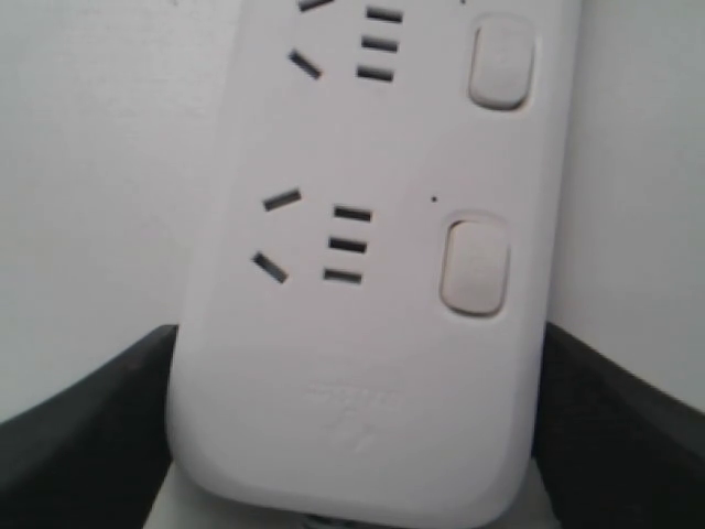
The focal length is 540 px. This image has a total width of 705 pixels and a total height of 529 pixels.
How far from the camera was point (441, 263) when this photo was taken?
0.105 metres

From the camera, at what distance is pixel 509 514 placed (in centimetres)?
13.1

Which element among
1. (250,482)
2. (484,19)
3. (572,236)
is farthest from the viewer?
(572,236)

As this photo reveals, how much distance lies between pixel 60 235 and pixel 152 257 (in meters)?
0.023

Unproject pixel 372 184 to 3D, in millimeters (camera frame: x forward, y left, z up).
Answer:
(104, -4, 11)

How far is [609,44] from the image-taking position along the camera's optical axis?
0.486ft

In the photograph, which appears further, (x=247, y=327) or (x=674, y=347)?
(x=674, y=347)

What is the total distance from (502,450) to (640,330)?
6.3cm

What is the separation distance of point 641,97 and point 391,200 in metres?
0.088

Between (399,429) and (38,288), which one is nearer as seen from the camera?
(399,429)

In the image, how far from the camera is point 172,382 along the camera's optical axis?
98 millimetres

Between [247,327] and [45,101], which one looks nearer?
[247,327]

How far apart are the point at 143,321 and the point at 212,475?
0.162 ft

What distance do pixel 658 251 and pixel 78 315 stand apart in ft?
0.480

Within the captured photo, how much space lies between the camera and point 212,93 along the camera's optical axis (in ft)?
0.459

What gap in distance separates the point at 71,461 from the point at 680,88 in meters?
0.163

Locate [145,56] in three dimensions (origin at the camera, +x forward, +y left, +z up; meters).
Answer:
(0.140, 0.052, 0.047)

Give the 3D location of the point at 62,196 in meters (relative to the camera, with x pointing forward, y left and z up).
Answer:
(0.134, 0.071, 0.011)

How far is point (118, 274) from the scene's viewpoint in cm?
13.3

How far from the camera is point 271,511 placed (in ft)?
0.416

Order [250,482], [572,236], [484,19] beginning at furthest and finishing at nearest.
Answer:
[572,236] > [484,19] > [250,482]

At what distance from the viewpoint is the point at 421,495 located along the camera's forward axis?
9.7cm

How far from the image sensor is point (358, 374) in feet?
0.321
